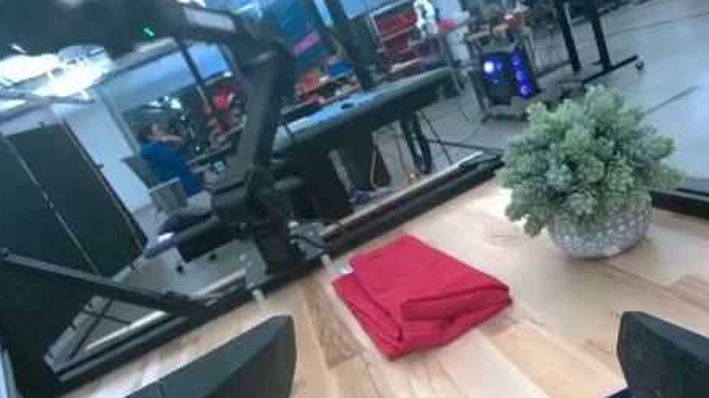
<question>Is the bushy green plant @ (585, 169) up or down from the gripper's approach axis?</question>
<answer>down</answer>
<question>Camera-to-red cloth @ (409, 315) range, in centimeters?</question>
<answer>46.1</answer>
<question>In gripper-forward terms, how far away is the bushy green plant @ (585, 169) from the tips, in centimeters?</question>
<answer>29.9</answer>
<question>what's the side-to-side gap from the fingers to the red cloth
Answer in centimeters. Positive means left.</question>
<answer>+1.0</answer>
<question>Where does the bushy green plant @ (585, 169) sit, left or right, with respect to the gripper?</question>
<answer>right</answer>
